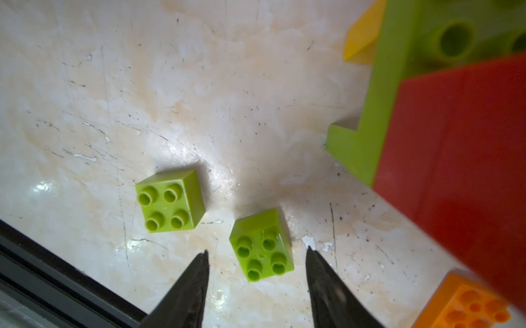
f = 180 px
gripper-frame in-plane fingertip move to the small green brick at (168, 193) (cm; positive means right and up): (-5.3, 2.1)
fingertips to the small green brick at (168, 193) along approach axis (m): 0.027
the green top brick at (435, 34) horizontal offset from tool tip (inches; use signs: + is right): 1.7
